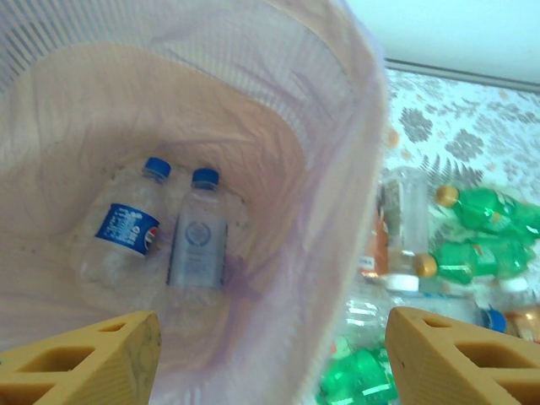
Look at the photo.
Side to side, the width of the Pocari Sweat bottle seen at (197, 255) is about 55 mm.
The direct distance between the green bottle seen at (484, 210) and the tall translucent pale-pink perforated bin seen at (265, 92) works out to 379 mm.
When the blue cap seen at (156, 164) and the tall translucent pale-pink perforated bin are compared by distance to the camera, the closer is the tall translucent pale-pink perforated bin.
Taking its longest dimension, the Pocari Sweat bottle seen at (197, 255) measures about 136 mm.
